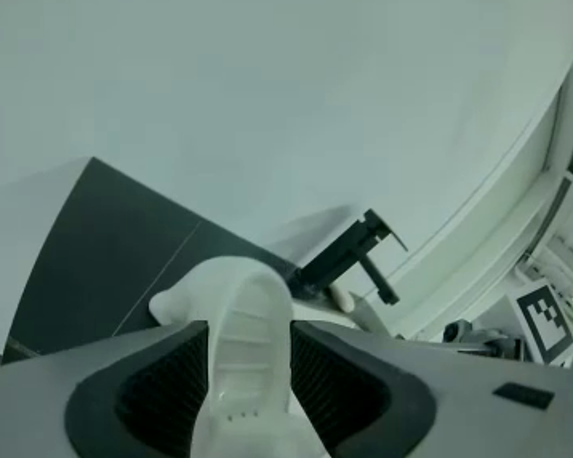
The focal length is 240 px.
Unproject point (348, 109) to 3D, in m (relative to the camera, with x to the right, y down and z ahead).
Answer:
(0.086, -0.158, 0.301)

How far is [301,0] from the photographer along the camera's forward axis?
0.618 ft

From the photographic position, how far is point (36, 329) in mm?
87

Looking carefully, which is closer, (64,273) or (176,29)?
(64,273)

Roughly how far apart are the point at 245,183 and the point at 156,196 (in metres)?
0.117

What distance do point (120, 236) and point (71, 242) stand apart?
0.046 meters

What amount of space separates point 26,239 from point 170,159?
0.215 meters

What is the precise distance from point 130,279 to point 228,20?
251 millimetres

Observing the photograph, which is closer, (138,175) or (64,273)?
(64,273)

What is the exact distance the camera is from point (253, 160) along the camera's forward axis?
29.4 cm

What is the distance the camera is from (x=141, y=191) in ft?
0.791

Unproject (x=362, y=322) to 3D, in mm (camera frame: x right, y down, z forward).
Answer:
(189, 231, 582)

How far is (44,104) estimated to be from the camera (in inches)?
5.71

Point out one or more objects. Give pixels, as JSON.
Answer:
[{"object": "soap dish", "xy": [248, 351]}]

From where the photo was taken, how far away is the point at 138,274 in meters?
0.173

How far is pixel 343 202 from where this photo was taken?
1.379ft

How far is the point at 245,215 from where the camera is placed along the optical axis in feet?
1.143

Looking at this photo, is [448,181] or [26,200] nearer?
[26,200]
